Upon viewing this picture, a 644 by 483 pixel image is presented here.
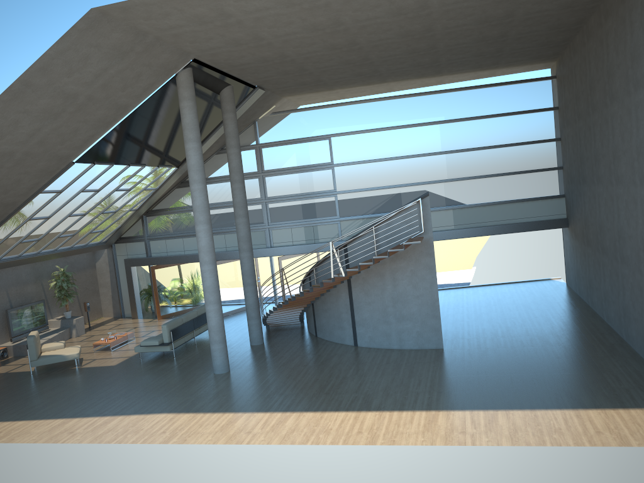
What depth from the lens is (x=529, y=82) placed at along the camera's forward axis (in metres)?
17.5

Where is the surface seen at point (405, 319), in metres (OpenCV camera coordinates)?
(1.95, 1.84, 13.07)

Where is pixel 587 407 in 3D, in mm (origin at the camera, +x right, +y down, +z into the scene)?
(4239, 2643, 8897)

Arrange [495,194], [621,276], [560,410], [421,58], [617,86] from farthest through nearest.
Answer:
[495,194], [421,58], [621,276], [617,86], [560,410]

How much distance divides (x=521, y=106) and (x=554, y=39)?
11.2ft

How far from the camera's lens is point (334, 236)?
18.5 metres

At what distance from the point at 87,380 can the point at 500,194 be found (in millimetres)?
13147

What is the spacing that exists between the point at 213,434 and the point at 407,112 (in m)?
12.1

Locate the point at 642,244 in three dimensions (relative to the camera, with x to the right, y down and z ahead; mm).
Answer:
(5908, 52, 10283)

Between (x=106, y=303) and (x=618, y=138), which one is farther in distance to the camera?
(x=106, y=303)

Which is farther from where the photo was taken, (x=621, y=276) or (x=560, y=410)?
(x=621, y=276)

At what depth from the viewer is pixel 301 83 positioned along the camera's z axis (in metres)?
16.3

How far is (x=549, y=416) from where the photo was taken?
872 cm

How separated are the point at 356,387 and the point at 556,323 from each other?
19.8 ft

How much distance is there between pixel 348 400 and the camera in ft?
33.8

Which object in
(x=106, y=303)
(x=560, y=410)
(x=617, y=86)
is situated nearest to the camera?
(x=560, y=410)

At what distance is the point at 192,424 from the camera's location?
998cm

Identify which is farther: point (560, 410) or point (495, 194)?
point (495, 194)

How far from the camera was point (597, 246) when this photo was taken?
13.8m

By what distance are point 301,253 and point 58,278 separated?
27.2 feet

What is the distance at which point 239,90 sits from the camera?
50.0 ft

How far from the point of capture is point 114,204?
17491mm

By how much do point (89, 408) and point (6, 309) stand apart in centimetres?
803
